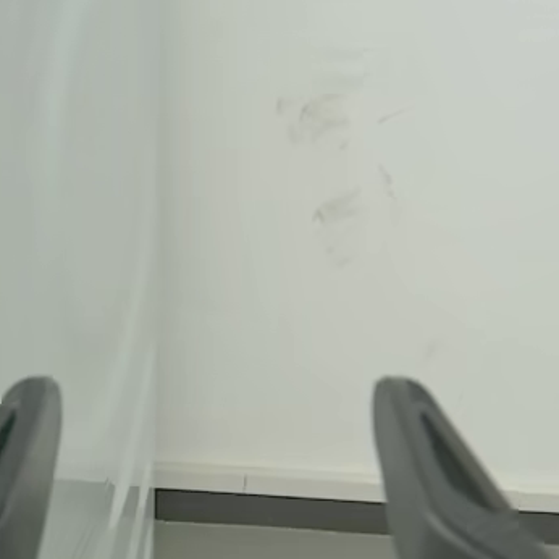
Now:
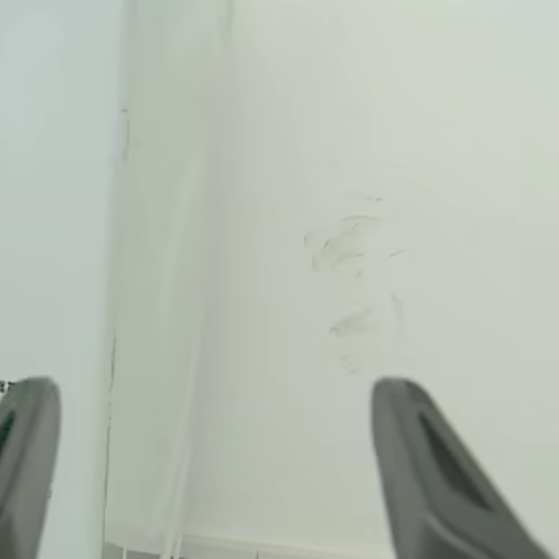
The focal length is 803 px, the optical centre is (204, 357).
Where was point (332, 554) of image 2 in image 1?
[329, 474]
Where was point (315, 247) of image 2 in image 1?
[290, 119]
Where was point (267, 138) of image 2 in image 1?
out of view
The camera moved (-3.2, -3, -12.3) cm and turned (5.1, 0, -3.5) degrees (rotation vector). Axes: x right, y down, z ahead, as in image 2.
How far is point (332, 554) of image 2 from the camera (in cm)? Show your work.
In image 1: (329, 474)
Lens distortion: small
Without the rotation = (329, 474) rotated by (-5.1, 0, 3.5) degrees = (321, 556)
Disparity in x = 321 - 332 = -11 px
Pixels from centre = 321 - 204 = 117 px
Depth = (focal length * move right - pixels from centre * move ahead) / disparity = (803 * (-3.2) - 117 * (-12.3)) / (-11) = (-2569.6 - (-1439.1)) / (-11) = -1130.5 / (-11) = 102.8 cm
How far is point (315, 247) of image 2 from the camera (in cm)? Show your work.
In image 1: (290, 119)
Lens distortion: small
Without the rotation = (290, 119) rotated by (-5.1, 0, 3.5) degrees = (300, 200)
Disparity in y = 200 - 247 = -47 px
Pixels from centre = 200 - 357 = -157 px
Depth = (focal length * move down - pixels from centre * move ahead) / disparity = (803 * (-3) - (-157) * (-12.3)) / (-47) = (-2409 - 1931.1) / (-47) = -4340.1 / (-47) = 92.3 cm
